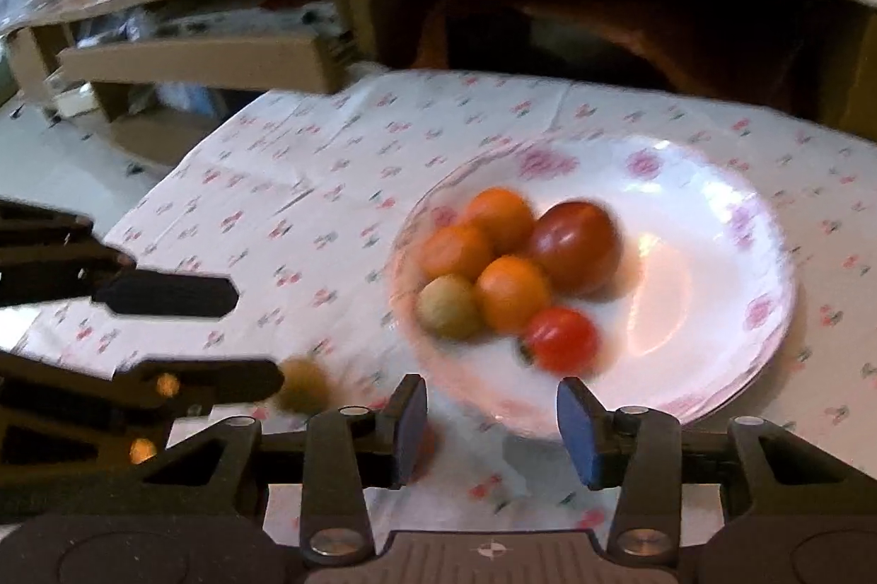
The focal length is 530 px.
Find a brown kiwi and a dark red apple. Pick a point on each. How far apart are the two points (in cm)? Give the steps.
Brown kiwi: pixel (450, 307), depth: about 21.5 cm
Dark red apple: pixel (576, 247), depth: about 22.2 cm
Gap across the image: about 5.8 cm
Depth gap = 22.2 - 21.5 = 0.7 cm
Distance = sqrt(gap across the image^2 + depth gap^2) = sqrt(5.8^2 + 0.7^2) = 5.8 cm
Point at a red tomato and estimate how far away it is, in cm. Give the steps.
Position in the image: (562, 336)
Edge pixels: (528, 326), (598, 356)
Size in the image = sqrt((598 - 528)^2 + (356 - 326)^2) = 76 px
Actual size: about 3.0 cm
Depth = focal length * actual size / size in the image = 530 * 3.0 / 76 = 20.9 cm
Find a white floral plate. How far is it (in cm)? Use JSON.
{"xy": [739, 271], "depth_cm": 22.7}
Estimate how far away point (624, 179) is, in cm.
28.1
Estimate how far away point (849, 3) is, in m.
0.304
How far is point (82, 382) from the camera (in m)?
0.101
